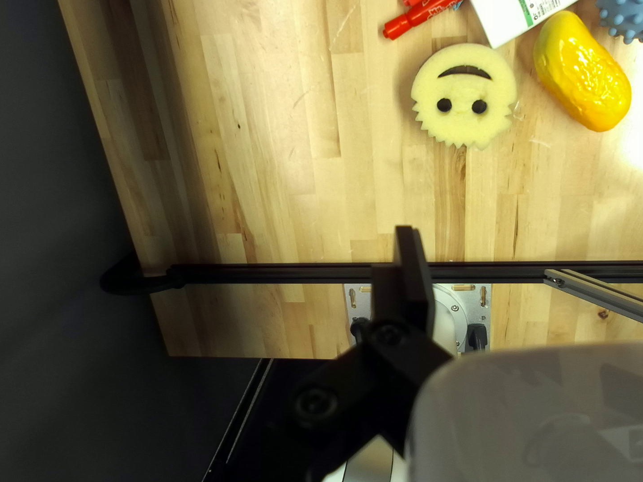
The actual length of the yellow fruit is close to 11.4 cm.
